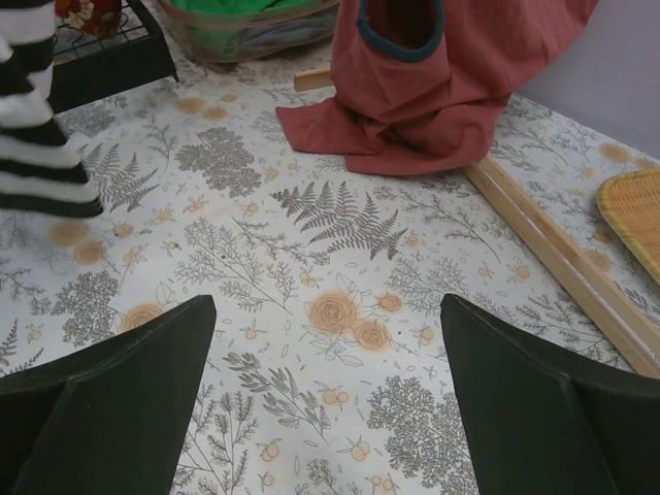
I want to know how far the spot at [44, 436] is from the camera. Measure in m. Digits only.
0.061
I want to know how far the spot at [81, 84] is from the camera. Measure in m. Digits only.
0.462
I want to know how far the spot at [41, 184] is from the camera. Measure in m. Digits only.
0.307
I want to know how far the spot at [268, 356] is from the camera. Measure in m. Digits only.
0.353
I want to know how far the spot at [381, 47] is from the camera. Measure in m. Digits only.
0.366
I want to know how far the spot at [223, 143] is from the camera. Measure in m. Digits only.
0.510
